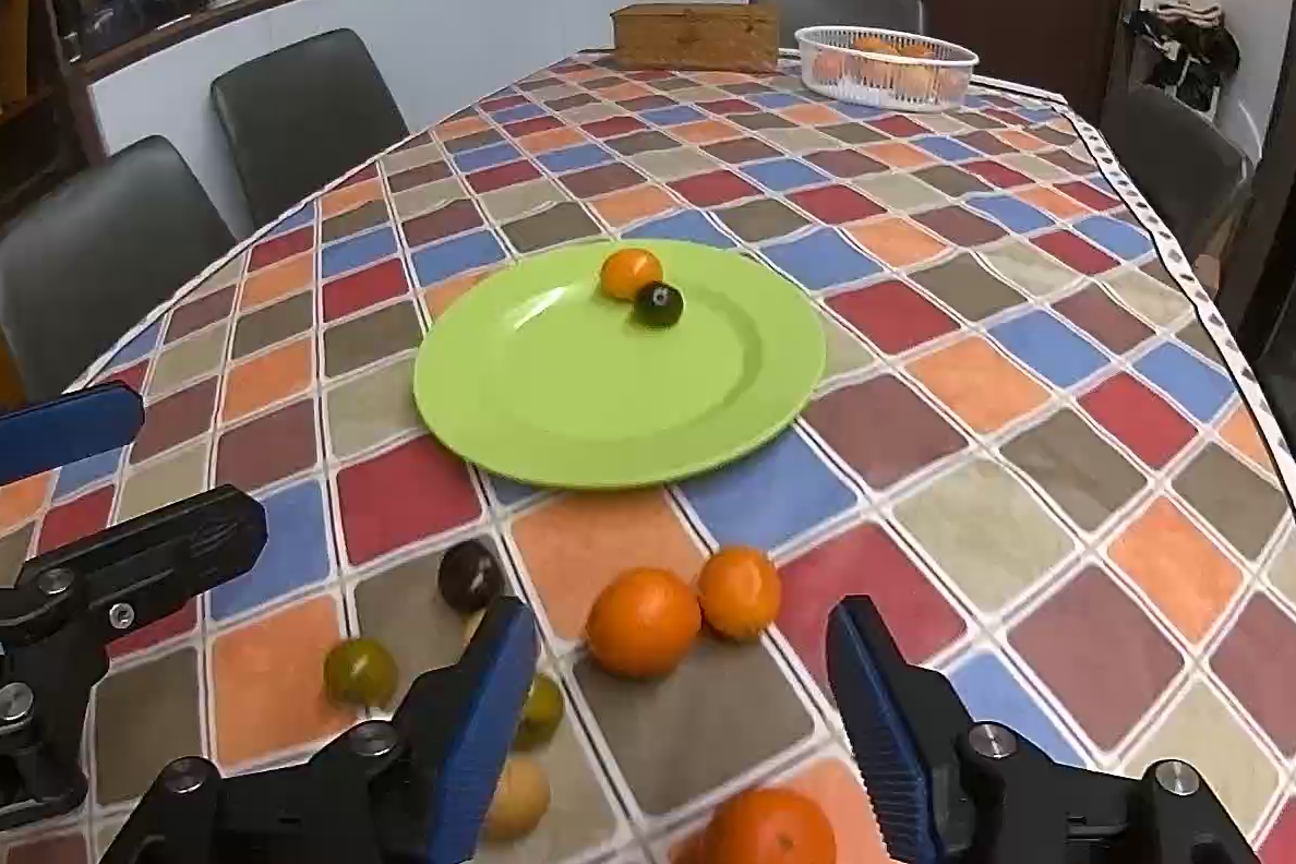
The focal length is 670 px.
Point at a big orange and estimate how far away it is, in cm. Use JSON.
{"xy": [758, 861], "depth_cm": 15.4}
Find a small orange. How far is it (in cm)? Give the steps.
Position in the image: (644, 620)
Edges: (606, 670), (678, 577)
Size in the image = √((678 − 606)² + (670 − 577)²) = 118 px
Actual size ≈ 4.0 cm
Distance from the camera = focal length × actual size ÷ size in the image = 670 × 4.0 ÷ 118 = 22.7 cm
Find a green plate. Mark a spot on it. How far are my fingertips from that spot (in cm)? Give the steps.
Where the fingertips would meet: pixel (687, 614), depth ≈ 12.9 cm
Green plate: pixel (540, 379), depth ≈ 35.2 cm
Ahead = object depth − fingertip depth = 35.2 − 12.9 = 22.3 cm
Right of the fingertips ≈ -7.6 cm
Down from the fingertips ≈ -6.3 cm
Distance = √(ahead² + right² + down²) = √(22.3² + (-7.6)² + (-6.3)²) = 24.4 cm
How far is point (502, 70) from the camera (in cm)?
160.7
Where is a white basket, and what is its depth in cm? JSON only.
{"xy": [928, 73], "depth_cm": 74.6}
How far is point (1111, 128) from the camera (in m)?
0.708
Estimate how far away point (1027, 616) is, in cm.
23.9
